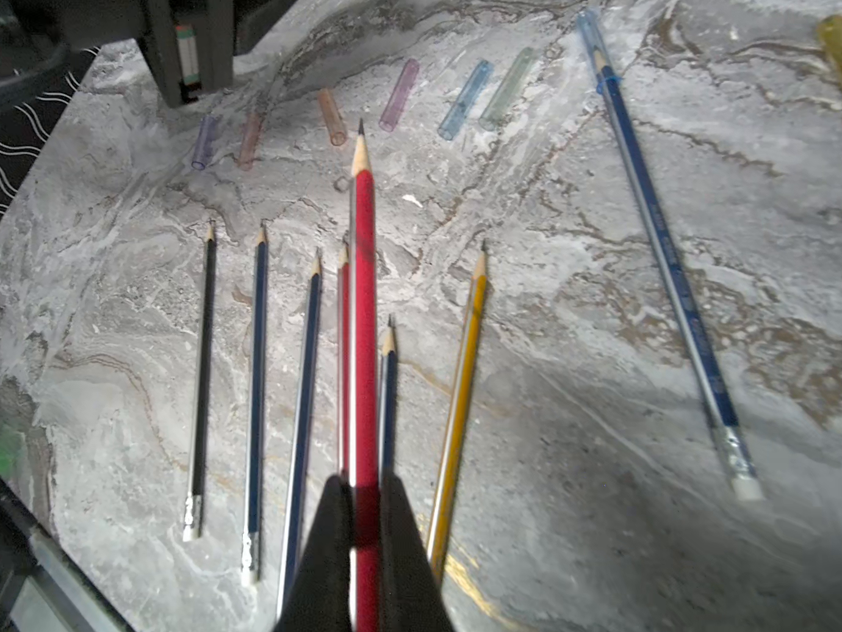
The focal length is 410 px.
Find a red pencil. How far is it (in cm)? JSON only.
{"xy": [363, 290], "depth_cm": 11.0}
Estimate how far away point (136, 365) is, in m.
0.29
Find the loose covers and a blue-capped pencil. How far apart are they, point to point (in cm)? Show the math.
Loose covers: at (399, 94), depth ≈ 26.2 cm
Blue-capped pencil: at (661, 240), depth ≈ 16.3 cm
Gap in the image plane ≈ 13.6 cm
Depth gap = 26.2 - 16.3 = 9.9 cm
Distance = √(gap in the image plane² + depth gap²) = √(13.6² + 9.9²) = 16.8 cm
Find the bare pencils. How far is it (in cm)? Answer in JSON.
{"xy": [257, 355], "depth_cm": 23.6}
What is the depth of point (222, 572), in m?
0.20
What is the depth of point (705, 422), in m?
0.14
